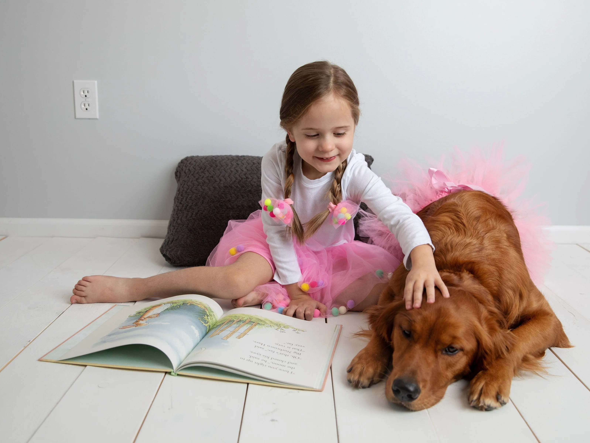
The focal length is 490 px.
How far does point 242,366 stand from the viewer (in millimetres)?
1121

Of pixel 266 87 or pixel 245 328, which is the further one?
pixel 266 87

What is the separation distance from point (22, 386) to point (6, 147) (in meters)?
1.43

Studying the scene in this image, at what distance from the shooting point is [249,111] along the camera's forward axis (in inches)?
82.7

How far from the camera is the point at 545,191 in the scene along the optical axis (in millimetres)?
2220

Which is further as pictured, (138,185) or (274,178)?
(138,185)

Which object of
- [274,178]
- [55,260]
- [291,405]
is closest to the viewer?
[291,405]

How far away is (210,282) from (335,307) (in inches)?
15.7

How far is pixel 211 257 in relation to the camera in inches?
71.1

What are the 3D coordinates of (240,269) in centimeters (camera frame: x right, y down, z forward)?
(-17, 15, 156)

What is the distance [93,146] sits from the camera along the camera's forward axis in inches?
84.9

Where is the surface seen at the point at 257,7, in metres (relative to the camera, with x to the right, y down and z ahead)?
(-0.15, -0.86, 1.98)

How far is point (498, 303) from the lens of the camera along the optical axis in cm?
118

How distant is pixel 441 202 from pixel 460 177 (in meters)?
0.30

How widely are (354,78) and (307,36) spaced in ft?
0.84

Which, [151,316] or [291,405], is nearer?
[291,405]

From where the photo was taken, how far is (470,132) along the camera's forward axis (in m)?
2.12

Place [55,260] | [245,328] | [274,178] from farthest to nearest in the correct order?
1. [55,260]
2. [274,178]
3. [245,328]

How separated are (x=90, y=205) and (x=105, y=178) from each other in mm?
152

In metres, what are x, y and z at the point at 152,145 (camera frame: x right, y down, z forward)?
(-0.62, -0.33, 2.15)

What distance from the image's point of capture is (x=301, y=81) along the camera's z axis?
1375 millimetres

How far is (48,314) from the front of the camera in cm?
147

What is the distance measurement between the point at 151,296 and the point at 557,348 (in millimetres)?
1207
